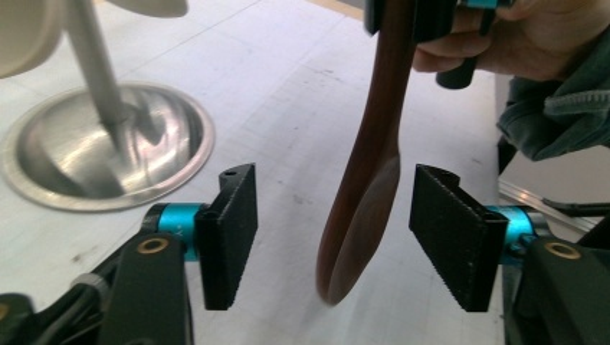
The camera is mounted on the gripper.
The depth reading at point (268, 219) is 228 mm.
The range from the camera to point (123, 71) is 308 mm.
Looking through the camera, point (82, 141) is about 235 mm away.
